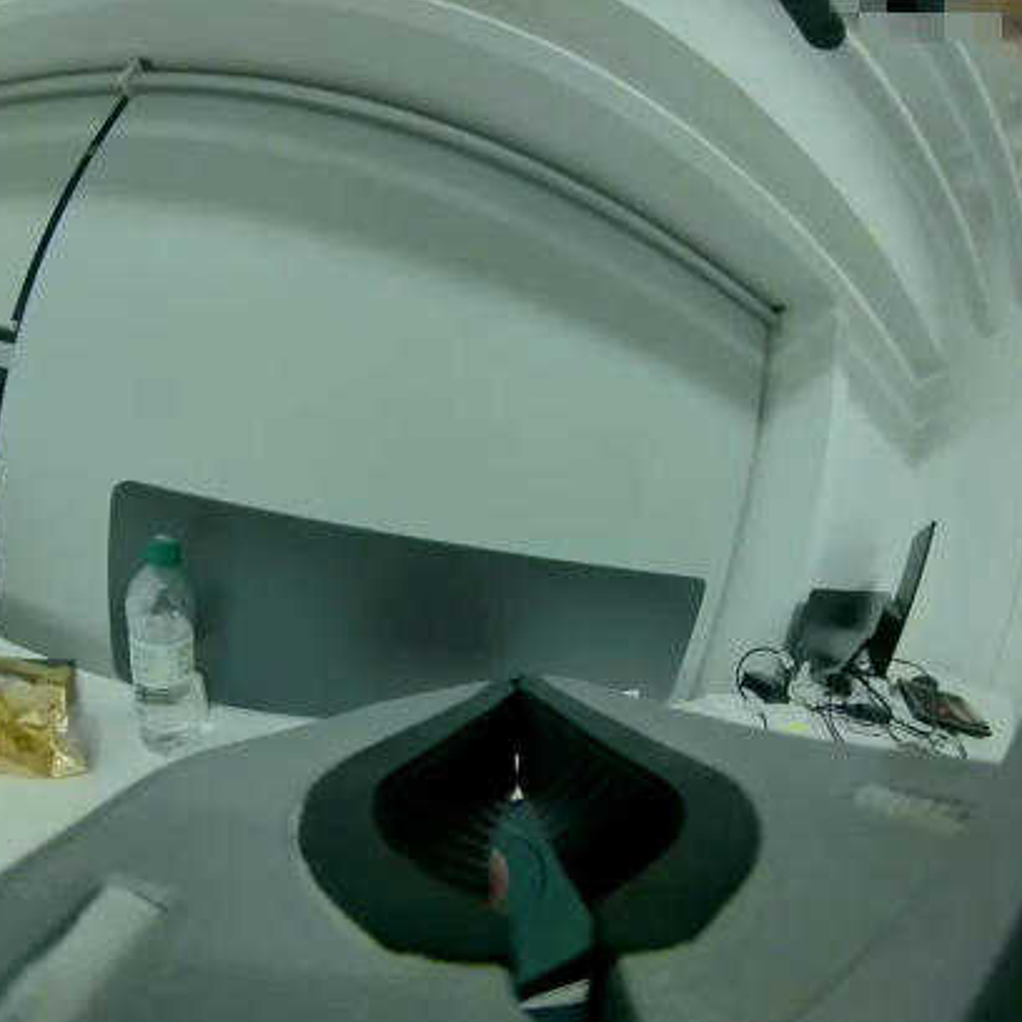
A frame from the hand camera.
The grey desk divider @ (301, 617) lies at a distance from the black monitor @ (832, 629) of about 1241mm.
